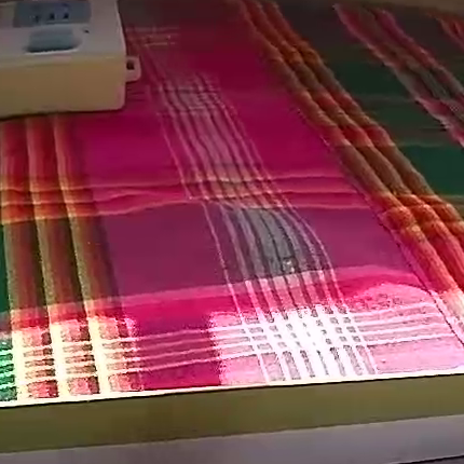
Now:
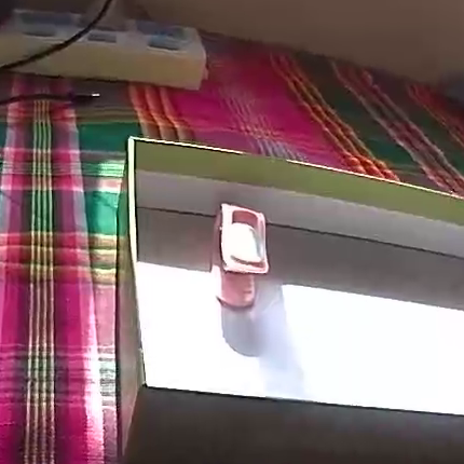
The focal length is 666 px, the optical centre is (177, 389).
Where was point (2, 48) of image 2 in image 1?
out of view
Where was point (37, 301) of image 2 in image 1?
out of view
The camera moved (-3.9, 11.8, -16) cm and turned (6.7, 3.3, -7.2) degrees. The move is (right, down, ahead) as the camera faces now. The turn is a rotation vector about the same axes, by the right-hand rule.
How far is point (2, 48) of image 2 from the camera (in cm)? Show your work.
Match in image 1: out of view, so can't triangulate
Estimated depth ≈ 38.3 cm
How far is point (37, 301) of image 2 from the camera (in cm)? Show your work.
Match in image 1: out of view, so can't triangulate
Estimated depth ≈ 24.5 cm
